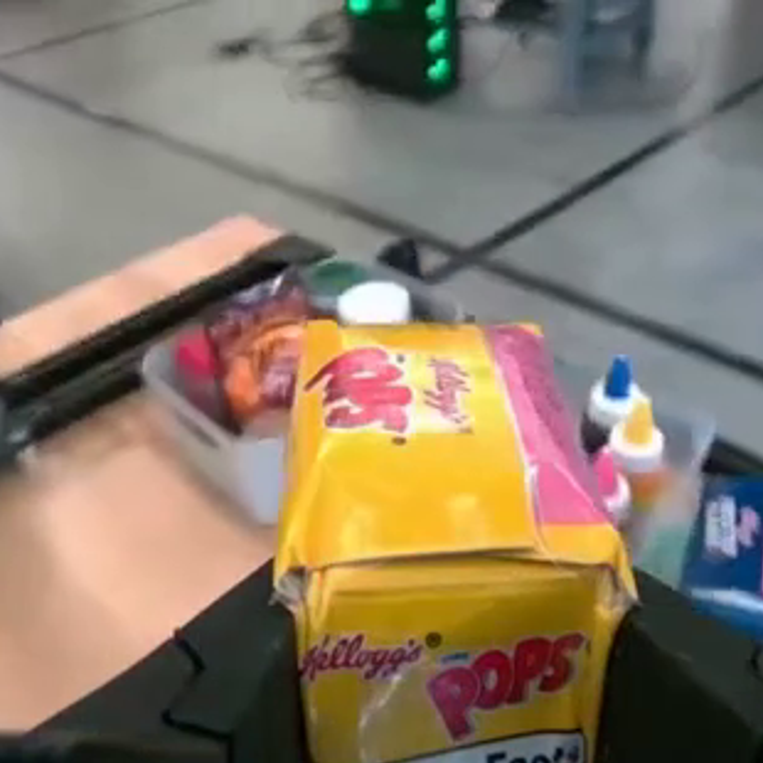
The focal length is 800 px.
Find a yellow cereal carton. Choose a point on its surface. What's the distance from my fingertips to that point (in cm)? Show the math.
Where the fingertips would meet: at (450, 574), depth ≈ 10.9 cm
Yellow cereal carton: at (451, 567), depth ≈ 8.3 cm
Ahead = object depth − fingertip depth = 8.3 − 10.9 = -2.6 cm
Right of the fingertips ≈ -0.2 cm
Down from the fingertips ≈ -0.5 cm
Distance = √(ahead² + right² + down²) = √((-2.6)² + (-0.2)² + (-0.5)²) = 2.7 cm
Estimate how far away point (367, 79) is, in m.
3.566
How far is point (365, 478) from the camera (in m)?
0.092
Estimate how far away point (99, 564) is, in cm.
51.1
